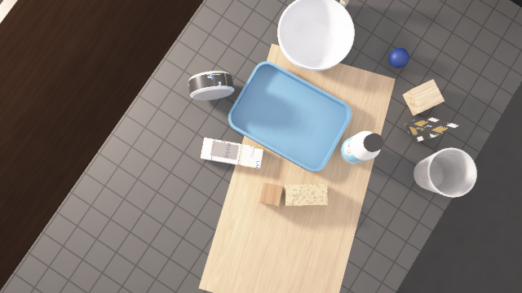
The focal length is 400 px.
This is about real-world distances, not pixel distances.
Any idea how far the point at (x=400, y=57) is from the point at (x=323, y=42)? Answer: Approximately 6.0 in
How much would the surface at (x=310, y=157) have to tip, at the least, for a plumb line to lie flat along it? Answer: Approximately 90°
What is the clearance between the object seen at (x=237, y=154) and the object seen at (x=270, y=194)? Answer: Approximately 1.1 in
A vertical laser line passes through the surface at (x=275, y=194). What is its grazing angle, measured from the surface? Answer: Approximately 90°
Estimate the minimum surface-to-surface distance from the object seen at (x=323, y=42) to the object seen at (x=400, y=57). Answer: Approximately 3.3 in
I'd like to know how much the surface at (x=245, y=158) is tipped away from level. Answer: Approximately 0°
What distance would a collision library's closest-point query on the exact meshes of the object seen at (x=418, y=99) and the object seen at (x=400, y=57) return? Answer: Approximately 1.9 in
